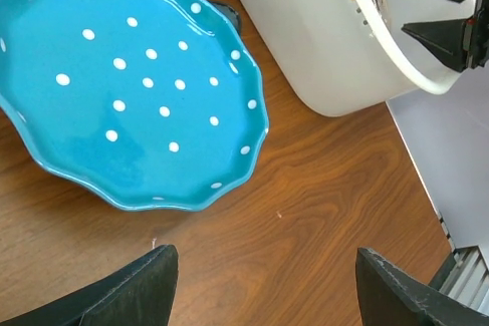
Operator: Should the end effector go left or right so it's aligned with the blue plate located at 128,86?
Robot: left
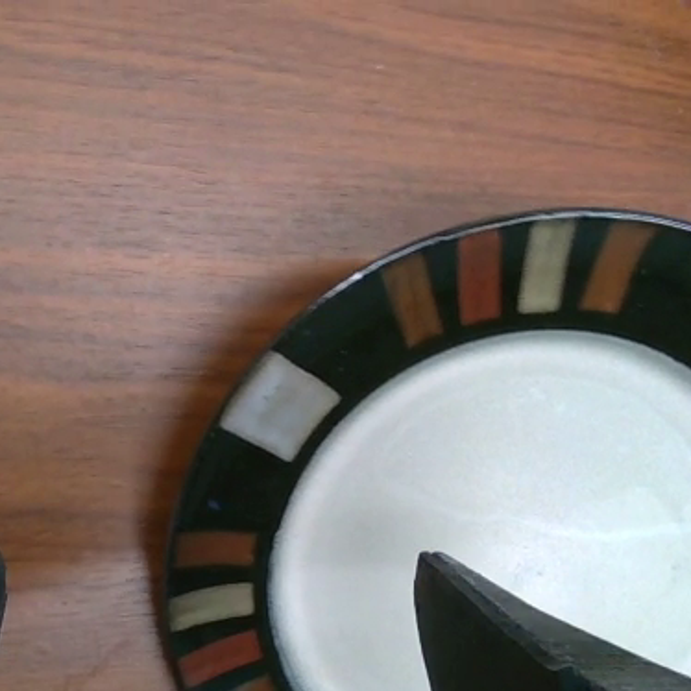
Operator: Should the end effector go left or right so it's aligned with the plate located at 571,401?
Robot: right
